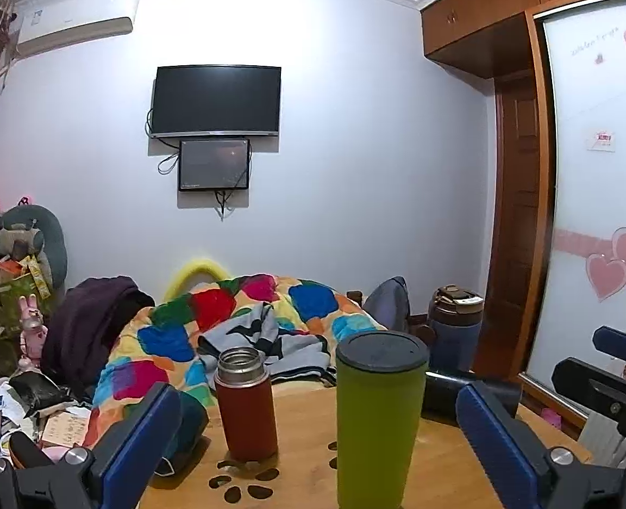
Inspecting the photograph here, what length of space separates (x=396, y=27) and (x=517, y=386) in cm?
252.8

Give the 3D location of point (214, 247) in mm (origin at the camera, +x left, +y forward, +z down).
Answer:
(586, 1933, -51)

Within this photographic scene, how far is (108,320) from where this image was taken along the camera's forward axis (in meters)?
0.852

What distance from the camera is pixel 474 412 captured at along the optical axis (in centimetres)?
9.2

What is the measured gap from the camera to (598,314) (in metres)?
1.052

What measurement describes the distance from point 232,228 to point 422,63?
1824 mm

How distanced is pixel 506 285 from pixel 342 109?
1805 mm

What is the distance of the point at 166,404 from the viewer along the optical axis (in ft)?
0.312

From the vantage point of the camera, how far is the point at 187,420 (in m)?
0.318

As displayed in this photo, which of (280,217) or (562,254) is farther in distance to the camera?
(280,217)

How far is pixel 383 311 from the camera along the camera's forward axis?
2051 mm

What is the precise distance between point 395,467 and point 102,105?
7.128 feet

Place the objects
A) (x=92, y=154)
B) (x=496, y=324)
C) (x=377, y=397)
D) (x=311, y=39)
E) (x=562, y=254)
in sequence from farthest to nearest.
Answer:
(x=496, y=324) → (x=311, y=39) → (x=92, y=154) → (x=562, y=254) → (x=377, y=397)

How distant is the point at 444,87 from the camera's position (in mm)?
2208

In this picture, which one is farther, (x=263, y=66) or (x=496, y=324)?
(x=496, y=324)

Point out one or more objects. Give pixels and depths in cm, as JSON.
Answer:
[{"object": "colourful quilt", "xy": [213, 308], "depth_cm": 95.8}, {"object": "red flask", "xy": [246, 404], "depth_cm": 30.7}, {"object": "tall lime-green cup", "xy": [377, 428], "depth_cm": 19.9}]

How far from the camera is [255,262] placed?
2.028 meters

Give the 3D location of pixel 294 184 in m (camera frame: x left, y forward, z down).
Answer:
(0.111, 2.014, -0.428)
